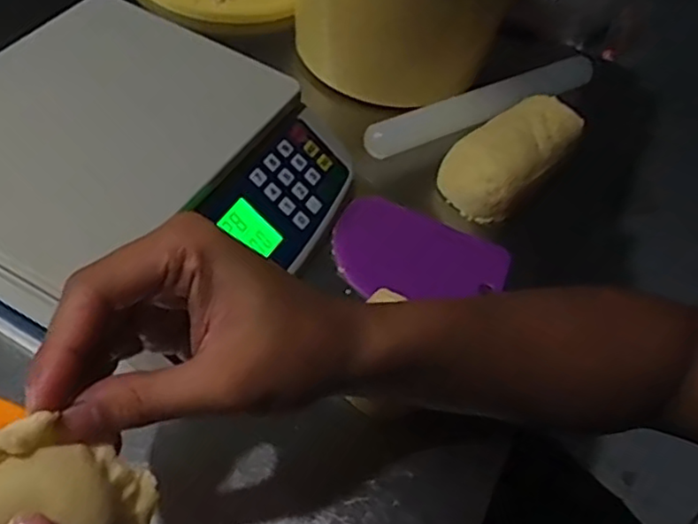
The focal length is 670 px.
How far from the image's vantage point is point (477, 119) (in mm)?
515

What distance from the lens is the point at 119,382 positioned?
0.234 meters

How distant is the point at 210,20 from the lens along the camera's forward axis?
1.915ft

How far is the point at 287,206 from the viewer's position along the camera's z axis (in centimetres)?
43.1

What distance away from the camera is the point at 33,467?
21.2 centimetres

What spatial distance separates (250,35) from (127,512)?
0.449m

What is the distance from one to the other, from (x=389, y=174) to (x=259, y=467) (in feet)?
0.807

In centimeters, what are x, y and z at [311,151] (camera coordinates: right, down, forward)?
(-2.5, -7.4, 45.5)

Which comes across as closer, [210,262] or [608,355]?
[210,262]

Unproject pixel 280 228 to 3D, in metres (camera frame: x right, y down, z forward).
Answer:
(-0.044, -0.021, 0.429)

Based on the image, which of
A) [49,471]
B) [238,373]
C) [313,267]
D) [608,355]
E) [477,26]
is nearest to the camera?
[49,471]

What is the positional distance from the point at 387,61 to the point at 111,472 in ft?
1.296

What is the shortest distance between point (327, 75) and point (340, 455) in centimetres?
33.3

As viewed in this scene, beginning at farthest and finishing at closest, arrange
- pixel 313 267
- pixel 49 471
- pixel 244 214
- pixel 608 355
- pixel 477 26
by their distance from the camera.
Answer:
pixel 477 26 → pixel 313 267 → pixel 244 214 → pixel 608 355 → pixel 49 471

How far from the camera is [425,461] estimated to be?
1.181ft

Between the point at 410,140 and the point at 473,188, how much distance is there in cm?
6.5

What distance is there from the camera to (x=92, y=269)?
0.230 m

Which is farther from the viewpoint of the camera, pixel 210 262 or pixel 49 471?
pixel 210 262

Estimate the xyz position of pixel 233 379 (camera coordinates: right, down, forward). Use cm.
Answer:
(-4.1, 4.2, 23.9)

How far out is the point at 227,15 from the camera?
0.590 m

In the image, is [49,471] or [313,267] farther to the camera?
[313,267]

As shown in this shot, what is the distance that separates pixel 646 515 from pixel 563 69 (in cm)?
92.7

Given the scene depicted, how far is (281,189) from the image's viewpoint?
0.433m
